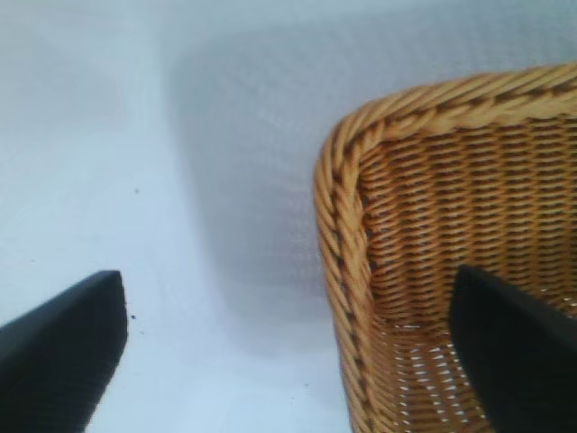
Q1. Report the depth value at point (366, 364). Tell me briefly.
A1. Point (366, 364) sits 222 millimetres from the camera.

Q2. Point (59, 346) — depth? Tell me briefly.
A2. The camera is separated from point (59, 346) by 92 millimetres.

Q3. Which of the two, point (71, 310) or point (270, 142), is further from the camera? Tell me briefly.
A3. Given point (71, 310) and point (270, 142), the farther one from the lens is point (270, 142).

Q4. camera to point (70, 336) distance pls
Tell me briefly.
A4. Seen from the camera, point (70, 336) lies at a depth of 96 millimetres.

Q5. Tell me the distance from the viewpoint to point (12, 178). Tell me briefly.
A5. Relative to the camera, point (12, 178) sits at a depth of 257 millimetres.

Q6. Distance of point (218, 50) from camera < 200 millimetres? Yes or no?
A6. no

